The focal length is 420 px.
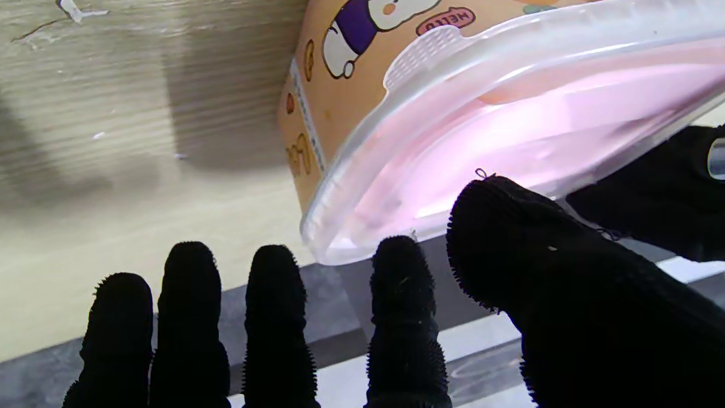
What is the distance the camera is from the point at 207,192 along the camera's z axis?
0.210m

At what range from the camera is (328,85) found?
12.4 cm

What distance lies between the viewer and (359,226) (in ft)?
0.502

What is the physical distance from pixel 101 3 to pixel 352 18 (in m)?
0.066

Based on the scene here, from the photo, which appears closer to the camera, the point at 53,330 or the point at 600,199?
the point at 600,199

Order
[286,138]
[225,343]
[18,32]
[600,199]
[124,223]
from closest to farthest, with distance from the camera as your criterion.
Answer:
[18,32]
[286,138]
[124,223]
[600,199]
[225,343]

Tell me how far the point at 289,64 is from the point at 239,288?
0.282m

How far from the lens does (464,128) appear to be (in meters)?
0.124

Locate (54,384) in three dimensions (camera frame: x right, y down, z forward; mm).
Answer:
(-254, 150, 315)

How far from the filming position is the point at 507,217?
87 mm

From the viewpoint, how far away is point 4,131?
120 millimetres

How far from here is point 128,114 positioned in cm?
13.8

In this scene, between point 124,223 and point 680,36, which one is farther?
point 124,223

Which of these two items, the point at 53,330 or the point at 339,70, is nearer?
the point at 339,70

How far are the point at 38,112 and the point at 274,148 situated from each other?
0.098 meters

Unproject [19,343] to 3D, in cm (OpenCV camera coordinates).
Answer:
(-26.9, 11.0, 29.5)

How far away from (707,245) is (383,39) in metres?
0.186

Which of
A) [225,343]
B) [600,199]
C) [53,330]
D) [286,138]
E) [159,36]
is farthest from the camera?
[225,343]

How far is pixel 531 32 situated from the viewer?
0.336 ft

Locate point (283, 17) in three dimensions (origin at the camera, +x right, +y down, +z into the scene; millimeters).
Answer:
(-25, -59, 132)

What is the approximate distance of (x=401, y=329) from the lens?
0.416 ft

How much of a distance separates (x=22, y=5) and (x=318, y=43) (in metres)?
0.077

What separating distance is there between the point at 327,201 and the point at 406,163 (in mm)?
26
